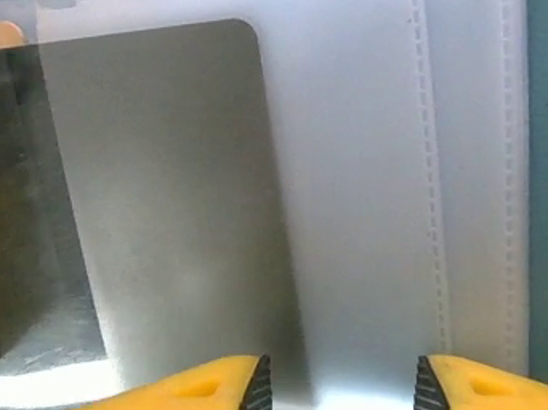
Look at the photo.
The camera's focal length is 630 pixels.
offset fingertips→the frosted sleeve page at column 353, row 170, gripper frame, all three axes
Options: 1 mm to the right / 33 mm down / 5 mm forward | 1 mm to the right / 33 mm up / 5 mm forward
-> 1 mm to the right / 33 mm up / 5 mm forward
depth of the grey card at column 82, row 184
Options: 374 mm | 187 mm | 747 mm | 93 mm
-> 93 mm
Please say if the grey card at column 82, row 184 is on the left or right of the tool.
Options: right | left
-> left
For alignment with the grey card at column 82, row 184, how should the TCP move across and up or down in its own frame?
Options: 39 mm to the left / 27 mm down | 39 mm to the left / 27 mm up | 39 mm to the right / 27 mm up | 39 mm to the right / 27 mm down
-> 39 mm to the left / 27 mm up
